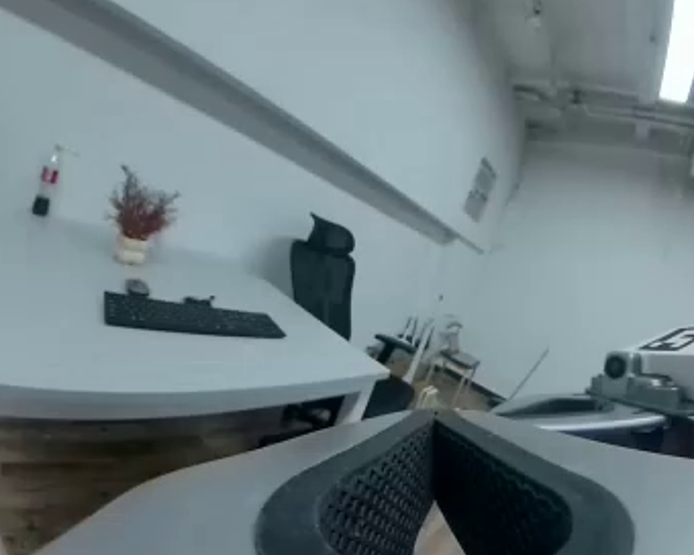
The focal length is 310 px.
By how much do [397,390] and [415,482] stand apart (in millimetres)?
1581

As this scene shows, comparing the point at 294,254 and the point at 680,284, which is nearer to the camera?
the point at 294,254

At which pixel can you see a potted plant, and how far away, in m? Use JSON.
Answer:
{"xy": [141, 215], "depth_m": 0.888}

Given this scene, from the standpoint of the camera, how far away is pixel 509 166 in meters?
2.824

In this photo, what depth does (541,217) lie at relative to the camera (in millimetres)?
2769

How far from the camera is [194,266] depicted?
119.6 centimetres

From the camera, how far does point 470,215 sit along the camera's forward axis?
2607 millimetres

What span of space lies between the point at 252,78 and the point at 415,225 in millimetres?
1621

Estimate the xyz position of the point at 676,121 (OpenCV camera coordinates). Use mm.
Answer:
(2700, -1346, 1466)

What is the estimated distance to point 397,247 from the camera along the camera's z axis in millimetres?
2330

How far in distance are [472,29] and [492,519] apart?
8.704ft

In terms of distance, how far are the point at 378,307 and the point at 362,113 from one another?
145.1 centimetres

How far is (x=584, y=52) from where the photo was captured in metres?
1.581

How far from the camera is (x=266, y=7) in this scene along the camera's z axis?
1.006 metres

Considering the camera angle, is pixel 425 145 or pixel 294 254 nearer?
pixel 294 254

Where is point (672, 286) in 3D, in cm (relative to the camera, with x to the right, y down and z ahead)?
(285.8, 12.8, 179.4)

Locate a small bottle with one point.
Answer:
(52,180)

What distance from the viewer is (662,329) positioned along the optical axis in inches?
71.62

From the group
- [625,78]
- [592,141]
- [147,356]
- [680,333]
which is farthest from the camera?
[592,141]
